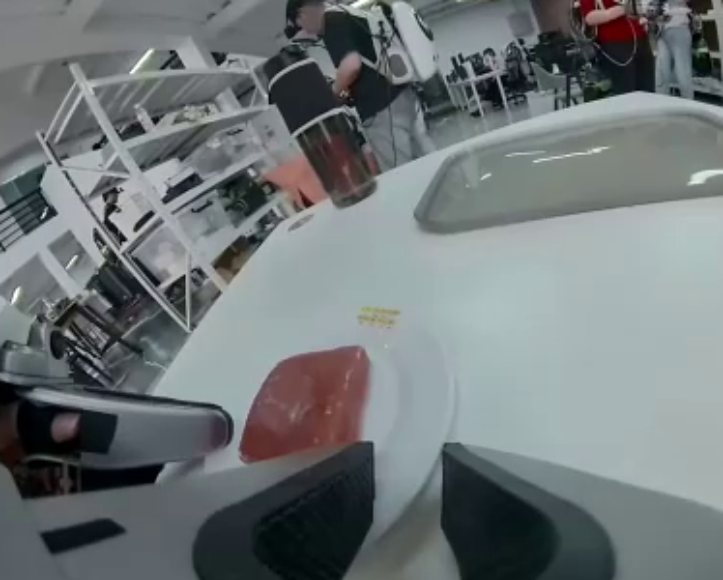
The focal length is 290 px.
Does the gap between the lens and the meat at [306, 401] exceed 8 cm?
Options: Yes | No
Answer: Yes
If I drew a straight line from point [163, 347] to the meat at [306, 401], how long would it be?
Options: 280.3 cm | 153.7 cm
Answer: 280.3 cm
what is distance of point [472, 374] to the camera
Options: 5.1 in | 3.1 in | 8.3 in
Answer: 5.1 in
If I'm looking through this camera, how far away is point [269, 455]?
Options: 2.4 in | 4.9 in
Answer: 4.9 in
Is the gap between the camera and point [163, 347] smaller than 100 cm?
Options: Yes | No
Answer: No
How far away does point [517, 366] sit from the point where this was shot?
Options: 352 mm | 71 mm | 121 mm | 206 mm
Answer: 121 mm
